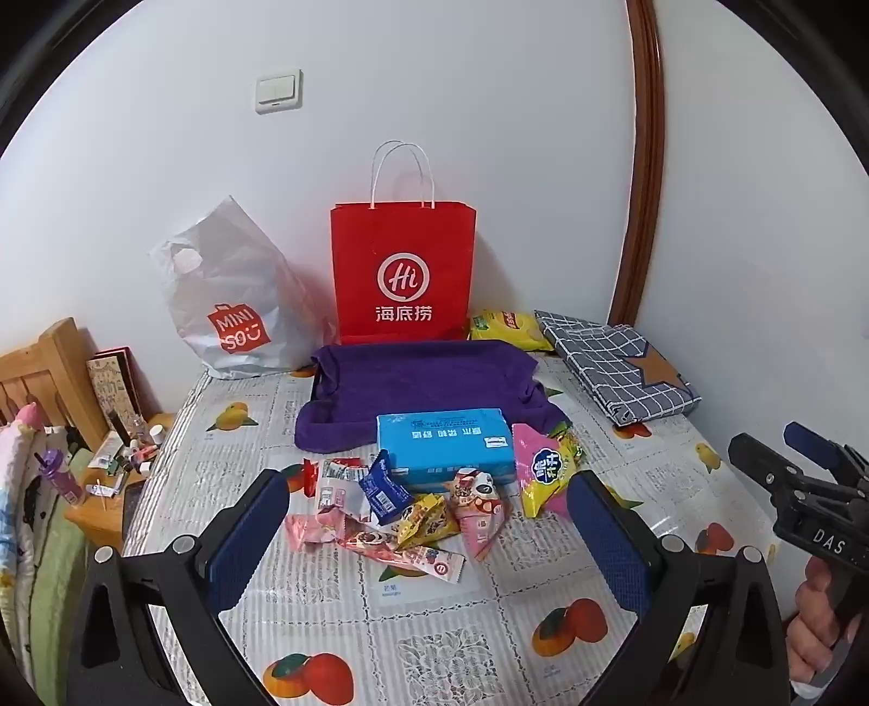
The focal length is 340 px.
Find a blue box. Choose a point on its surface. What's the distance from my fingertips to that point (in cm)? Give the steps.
Where the fingertips would meet: at (428, 464), depth ≈ 13.1 cm
Blue box: at (427, 445), depth ≈ 35.6 cm
Ahead = object depth − fingertip depth = 35.6 − 13.1 = 22.5 cm
Right of the fingertips ≈ -0.2 cm
Down from the fingertips ≈ 3.9 cm
Total distance = √(ahead² + right² + down²) = √(22.5² + (-0.2)² + 3.9²) = 22.8 cm
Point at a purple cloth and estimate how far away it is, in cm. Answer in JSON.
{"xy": [363, 383], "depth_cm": 54.0}
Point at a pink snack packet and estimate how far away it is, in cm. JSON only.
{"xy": [478, 508], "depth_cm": 30.4}
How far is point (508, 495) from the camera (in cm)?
37.2
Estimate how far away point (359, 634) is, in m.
0.228
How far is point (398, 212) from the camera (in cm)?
46.4
